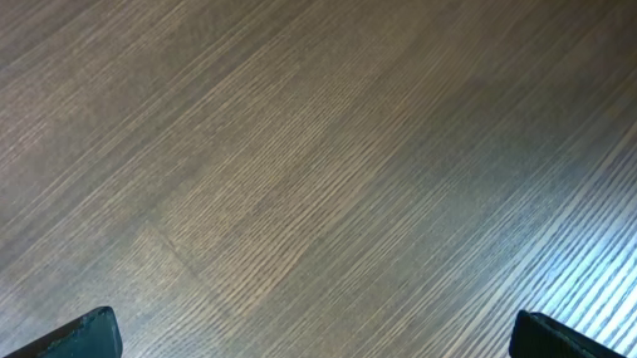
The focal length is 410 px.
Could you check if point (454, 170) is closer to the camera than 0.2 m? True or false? False.
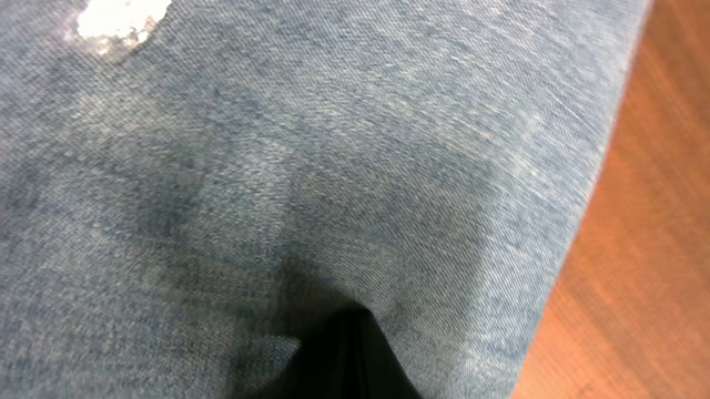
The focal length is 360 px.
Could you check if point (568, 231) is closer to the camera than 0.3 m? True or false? True.
